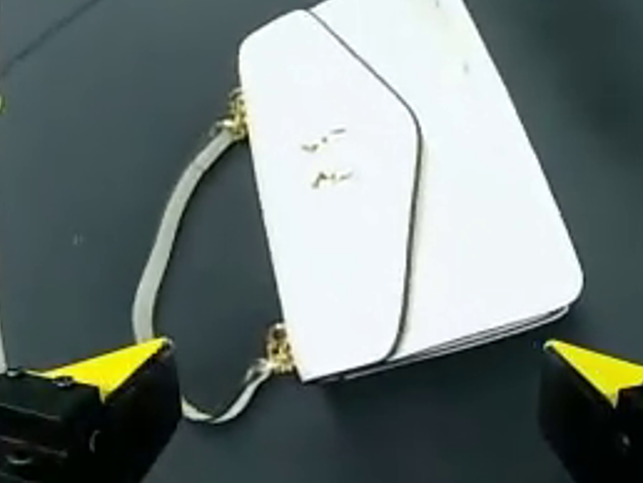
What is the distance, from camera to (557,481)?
0.23 m

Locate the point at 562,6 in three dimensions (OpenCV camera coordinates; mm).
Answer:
(160, -154, 300)

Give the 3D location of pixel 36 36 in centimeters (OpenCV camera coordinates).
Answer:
(-29.8, -20.0, 45.6)

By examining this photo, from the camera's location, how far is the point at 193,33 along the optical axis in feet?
1.26

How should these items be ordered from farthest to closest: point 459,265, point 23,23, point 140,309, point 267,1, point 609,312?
point 23,23 → point 267,1 → point 140,309 → point 609,312 → point 459,265

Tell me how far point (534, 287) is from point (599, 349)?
3.00 inches

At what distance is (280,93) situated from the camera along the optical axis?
0.908 feet

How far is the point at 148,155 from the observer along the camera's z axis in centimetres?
36.3

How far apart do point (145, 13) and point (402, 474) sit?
1.321 ft

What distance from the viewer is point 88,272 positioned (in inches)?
13.88

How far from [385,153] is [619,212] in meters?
0.14

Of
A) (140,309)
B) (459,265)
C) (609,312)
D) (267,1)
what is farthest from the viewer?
(267,1)

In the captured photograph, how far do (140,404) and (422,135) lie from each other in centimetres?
18.8

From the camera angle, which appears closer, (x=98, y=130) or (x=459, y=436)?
(x=459, y=436)

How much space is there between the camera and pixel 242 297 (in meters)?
0.31

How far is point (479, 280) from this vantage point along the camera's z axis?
219 millimetres

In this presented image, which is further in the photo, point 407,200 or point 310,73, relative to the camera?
point 310,73

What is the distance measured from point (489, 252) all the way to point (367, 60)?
120 millimetres

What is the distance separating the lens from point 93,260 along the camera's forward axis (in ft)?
1.16

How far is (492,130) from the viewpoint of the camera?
23.4 cm

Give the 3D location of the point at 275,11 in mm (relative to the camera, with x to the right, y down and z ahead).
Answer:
(-36, -170, 366)

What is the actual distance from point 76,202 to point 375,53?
0.829ft

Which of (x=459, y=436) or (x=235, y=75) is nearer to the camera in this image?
(x=459, y=436)
